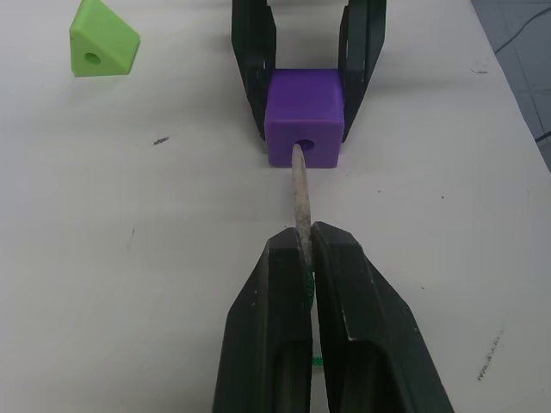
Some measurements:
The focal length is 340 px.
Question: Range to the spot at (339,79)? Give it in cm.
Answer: Approximately 12.9 centimetres.

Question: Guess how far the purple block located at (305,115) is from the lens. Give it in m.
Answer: Approximately 0.120 metres.

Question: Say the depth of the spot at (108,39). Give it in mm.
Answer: Approximately 169 millimetres.

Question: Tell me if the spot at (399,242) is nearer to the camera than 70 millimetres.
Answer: Nope.

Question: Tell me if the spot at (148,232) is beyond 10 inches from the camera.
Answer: Nope.

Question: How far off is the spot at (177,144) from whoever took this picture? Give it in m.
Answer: Approximately 0.152 metres.

